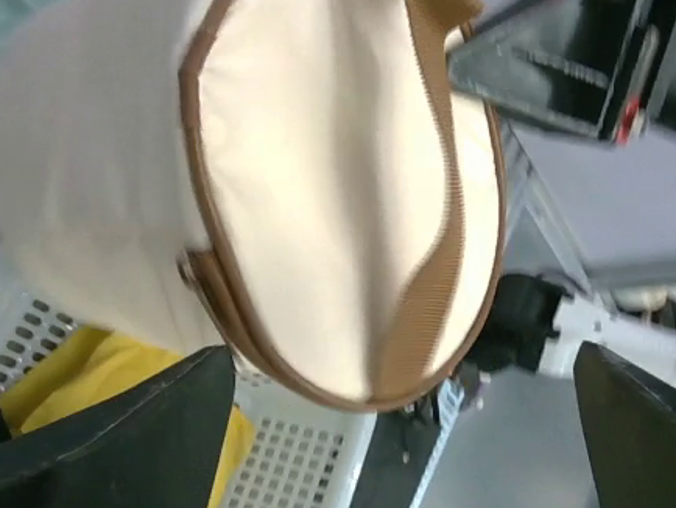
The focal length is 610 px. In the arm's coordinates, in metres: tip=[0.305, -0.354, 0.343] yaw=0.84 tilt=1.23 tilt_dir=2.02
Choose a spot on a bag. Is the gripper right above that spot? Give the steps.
Bag: pixel (313, 172)
Where the gripper would land: (297, 365)
Offset right in the picture ≈ -0.001 m
Offset up in the picture ≈ 0.057 m
Picture right, in the arm's axes = (cos(yaw), sin(yaw)) = (cos(0.84), sin(0.84)) = (0.667, 0.745)
Picture up, in the arm's axes = (-sin(yaw), cos(yaw)) = (-0.745, 0.667)
Move = offset right · picture right + offset up · picture up = -0.001 · (0.667, 0.745) + 0.057 · (-0.745, 0.667) = (-0.043, 0.037) m
Target = tip + move = (0.305, -0.354) + (-0.043, 0.037) = (0.262, -0.317) m
Distance to move = √((-0.043)² + 0.037²) = 0.057 m
Lined up (within 0.02 m)? 0.057 ≥ 0.02, so no
